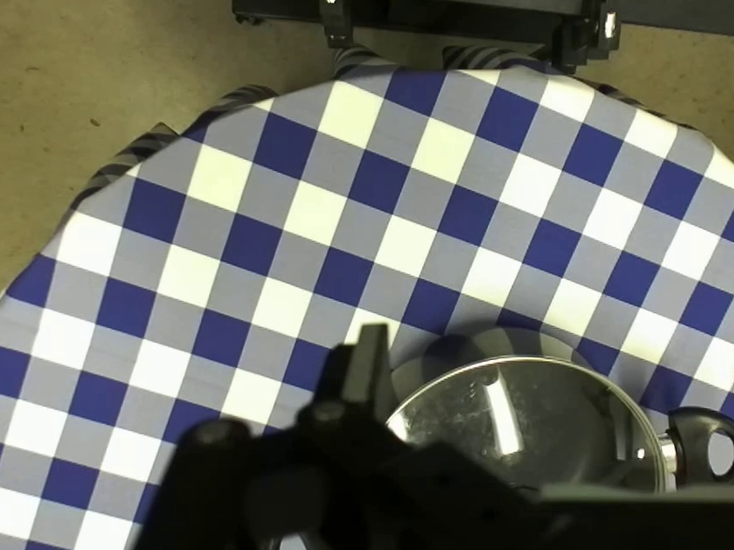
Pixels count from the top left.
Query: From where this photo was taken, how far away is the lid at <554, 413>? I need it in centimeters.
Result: 57 centimeters.
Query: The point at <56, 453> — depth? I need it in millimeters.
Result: 600 millimeters.
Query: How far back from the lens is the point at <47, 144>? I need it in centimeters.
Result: 121 centimeters.
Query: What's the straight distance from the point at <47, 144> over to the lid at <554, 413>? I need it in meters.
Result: 1.04 meters.
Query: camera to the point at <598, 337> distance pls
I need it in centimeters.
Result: 56 centimeters.
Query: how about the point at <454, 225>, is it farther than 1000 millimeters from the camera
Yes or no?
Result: No.
